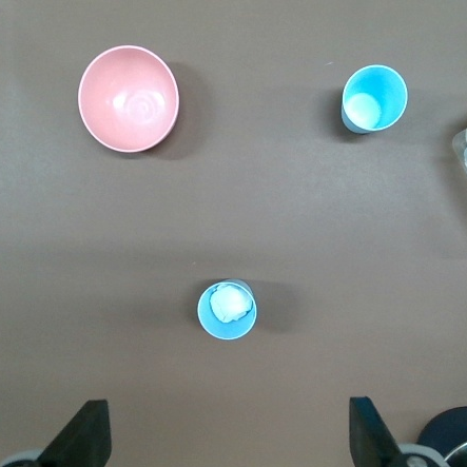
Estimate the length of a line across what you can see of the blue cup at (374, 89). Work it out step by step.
Physical size ≈ 8.9 cm
Edge pixels: (374, 65), (374, 131)
Size in the image = 131 − 65 = 66 px
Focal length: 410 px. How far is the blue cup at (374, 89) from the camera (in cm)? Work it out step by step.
Depth = focal length × physical size / size in the image = 410 × 8.9 / 66 = 55.3 cm
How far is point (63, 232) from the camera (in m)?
0.61
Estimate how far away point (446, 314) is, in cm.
59.9
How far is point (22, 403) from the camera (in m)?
0.65
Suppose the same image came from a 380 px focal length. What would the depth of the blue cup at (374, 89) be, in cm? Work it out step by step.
Depth = focal length × physical size / size in the image = 380 × 8.9 / 66 = 51.2 cm
